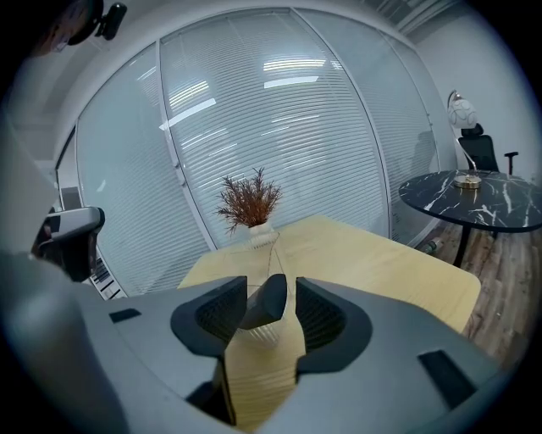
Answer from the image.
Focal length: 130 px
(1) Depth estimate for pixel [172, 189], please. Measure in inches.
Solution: 21.2 inches
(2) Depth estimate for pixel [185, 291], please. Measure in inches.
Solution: 2.6 inches
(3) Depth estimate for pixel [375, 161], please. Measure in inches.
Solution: 24.0 inches
